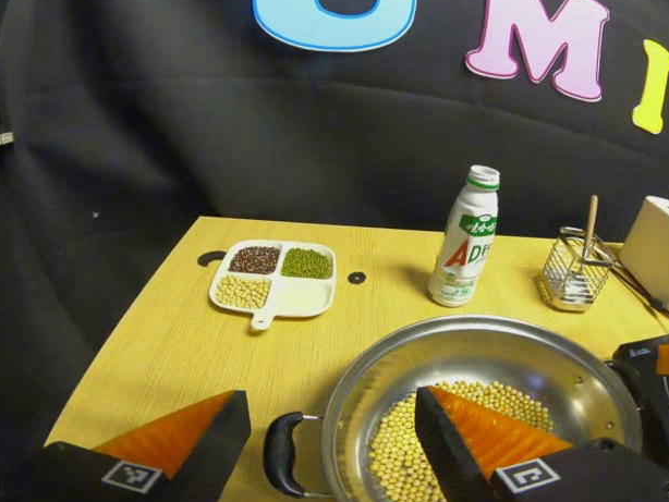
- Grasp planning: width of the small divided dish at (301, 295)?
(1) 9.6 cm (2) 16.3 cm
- 2
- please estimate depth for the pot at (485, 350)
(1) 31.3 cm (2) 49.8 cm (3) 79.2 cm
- 1
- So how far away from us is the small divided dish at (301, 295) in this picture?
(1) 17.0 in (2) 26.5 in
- 1
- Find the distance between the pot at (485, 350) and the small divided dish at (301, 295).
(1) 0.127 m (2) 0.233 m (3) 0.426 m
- 2
